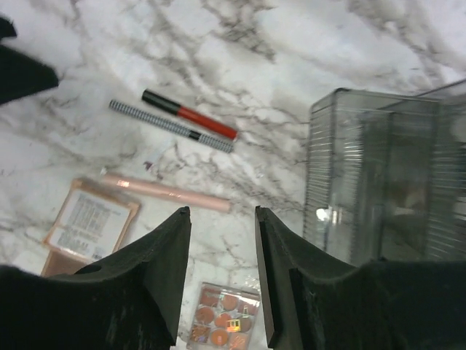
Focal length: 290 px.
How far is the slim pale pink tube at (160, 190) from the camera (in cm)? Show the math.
Real span ≈ 13.4 cm
Endpoints: (102, 177), (229, 207)
Span in the image = sqrt((229 - 102)^2 + (207 - 177)^2) = 130 px
Depth = focal length * real span / span in the image = 290 * 13.4 / 130 = 29.9 cm
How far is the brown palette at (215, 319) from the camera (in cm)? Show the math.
Real span ≈ 6.5 cm
Endpoints: (194, 314), (252, 328)
Span in the image = sqrt((252 - 194)^2 + (328 - 314)^2) = 60 px
Depth = focal length * real span / span in the image = 290 * 6.5 / 60 = 31.4 cm
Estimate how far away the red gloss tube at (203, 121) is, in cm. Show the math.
Real span ≈ 10.0 cm
Endpoints: (143, 94), (236, 136)
Span in the image = sqrt((236 - 143)^2 + (136 - 94)^2) = 102 px
Depth = focal length * real span / span in the image = 290 * 10.0 / 102 = 28.4 cm
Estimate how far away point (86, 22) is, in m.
0.282
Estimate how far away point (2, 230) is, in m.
0.286
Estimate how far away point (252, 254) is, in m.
0.310
